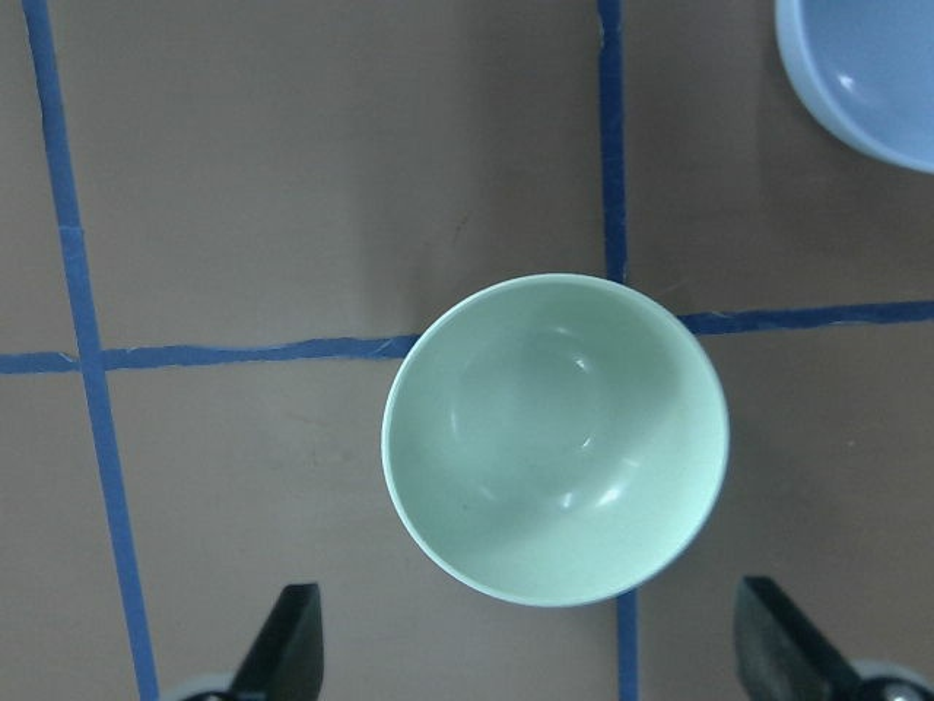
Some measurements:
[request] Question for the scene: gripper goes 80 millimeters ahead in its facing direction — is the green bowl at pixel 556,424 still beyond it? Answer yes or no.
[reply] yes
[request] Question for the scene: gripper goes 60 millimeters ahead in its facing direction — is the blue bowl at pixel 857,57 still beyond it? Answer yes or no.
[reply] yes
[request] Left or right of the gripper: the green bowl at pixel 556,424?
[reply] right
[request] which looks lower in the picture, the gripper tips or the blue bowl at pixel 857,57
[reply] the gripper tips
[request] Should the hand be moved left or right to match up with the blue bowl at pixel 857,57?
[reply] right
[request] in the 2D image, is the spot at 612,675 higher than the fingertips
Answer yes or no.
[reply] no
